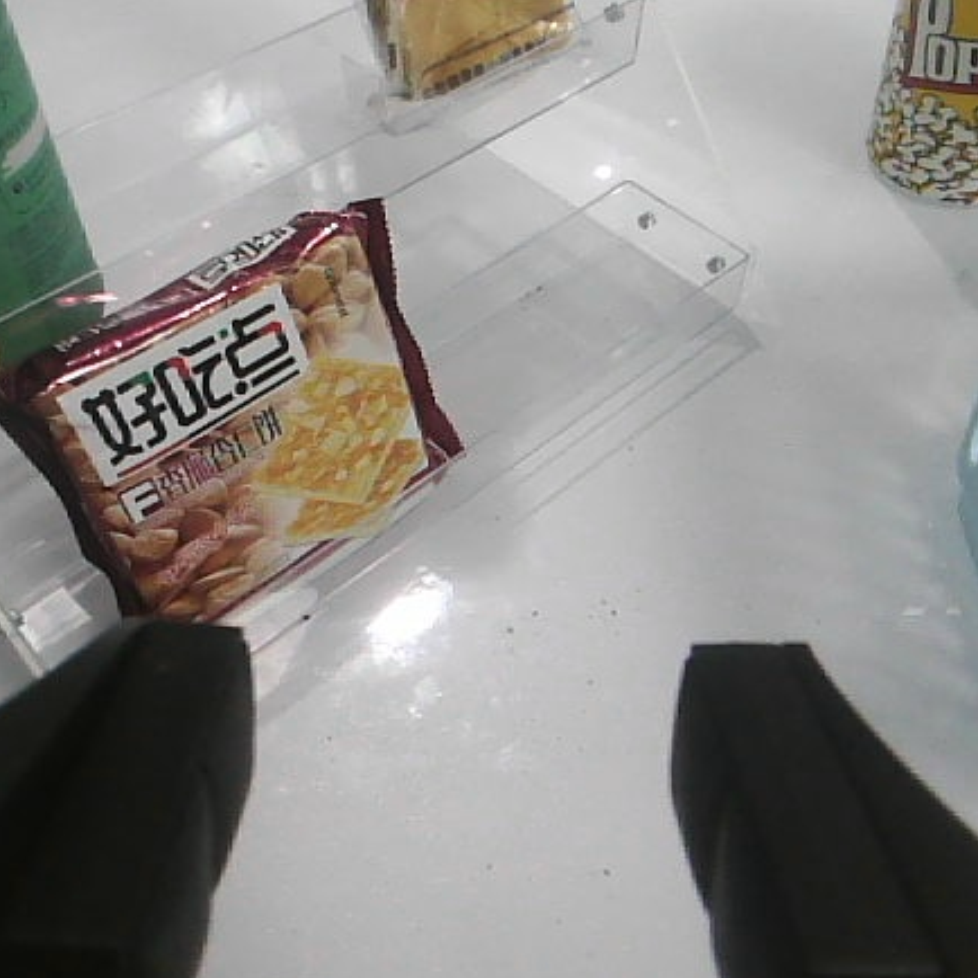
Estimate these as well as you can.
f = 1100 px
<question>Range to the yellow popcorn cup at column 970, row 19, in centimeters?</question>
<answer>50.2 cm</answer>
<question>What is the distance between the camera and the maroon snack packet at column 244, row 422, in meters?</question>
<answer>0.373 m</answer>
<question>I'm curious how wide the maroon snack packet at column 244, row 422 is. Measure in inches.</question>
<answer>5.4 in</answer>
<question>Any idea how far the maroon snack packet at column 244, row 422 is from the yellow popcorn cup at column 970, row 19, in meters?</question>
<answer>0.376 m</answer>
